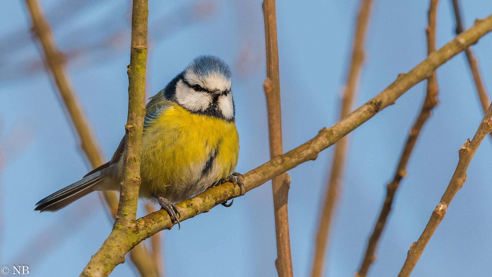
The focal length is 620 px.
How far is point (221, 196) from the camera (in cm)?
23.3
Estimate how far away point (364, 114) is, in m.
0.222
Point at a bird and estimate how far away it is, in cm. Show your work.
Location: (176, 142)
Endpoints: (40, 211), (232, 98)
Apparent span = √((232 − 40)² + (211 − 98)²) = 223 px
True span ≈ 10.0 cm
Distance from the camera = focal length × true span / apparent span = 620 × 10.0 / 223 = 27.8 cm
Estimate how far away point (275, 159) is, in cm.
21.7
